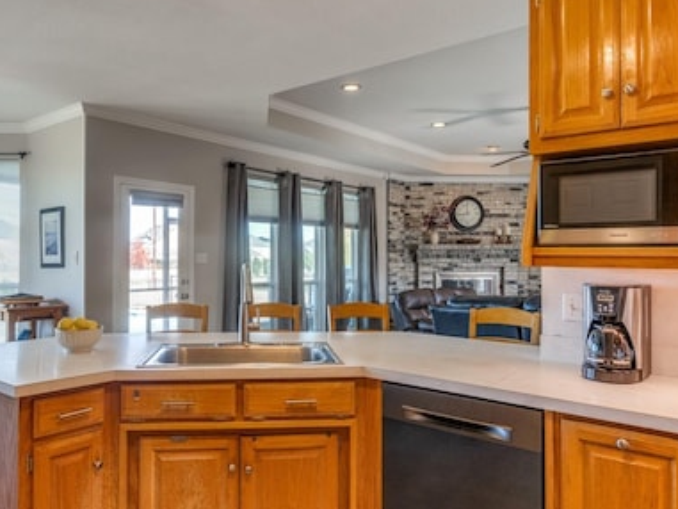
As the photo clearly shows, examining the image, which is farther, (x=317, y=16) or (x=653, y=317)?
(x=317, y=16)

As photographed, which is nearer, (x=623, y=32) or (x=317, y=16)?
(x=623, y=32)

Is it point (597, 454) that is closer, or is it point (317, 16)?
point (597, 454)

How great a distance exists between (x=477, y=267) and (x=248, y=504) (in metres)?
7.60

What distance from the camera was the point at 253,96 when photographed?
4.60 metres

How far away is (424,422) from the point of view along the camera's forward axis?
213 cm

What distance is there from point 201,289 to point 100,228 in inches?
51.4

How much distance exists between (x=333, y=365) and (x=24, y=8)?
2.44 m

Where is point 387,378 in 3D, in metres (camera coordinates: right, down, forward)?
(0.18, 0.48, 2.21)

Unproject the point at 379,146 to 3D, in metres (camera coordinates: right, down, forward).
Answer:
(0.50, -1.37, 7.22)

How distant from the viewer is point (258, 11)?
297cm

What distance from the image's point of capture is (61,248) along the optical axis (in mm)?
5084

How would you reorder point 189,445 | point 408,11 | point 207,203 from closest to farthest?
1. point 189,445
2. point 408,11
3. point 207,203

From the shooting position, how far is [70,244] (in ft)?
16.4

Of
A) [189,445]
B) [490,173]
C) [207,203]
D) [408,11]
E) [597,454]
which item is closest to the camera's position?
[597,454]

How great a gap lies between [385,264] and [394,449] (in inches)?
259

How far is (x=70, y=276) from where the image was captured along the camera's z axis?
198 inches

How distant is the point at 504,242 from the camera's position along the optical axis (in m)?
9.35

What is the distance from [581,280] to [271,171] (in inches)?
191

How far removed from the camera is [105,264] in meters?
5.03

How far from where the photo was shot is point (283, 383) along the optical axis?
2.21 metres

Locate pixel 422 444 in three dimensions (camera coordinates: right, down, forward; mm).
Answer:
(306, 706, 2139)

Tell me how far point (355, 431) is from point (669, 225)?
4.40ft
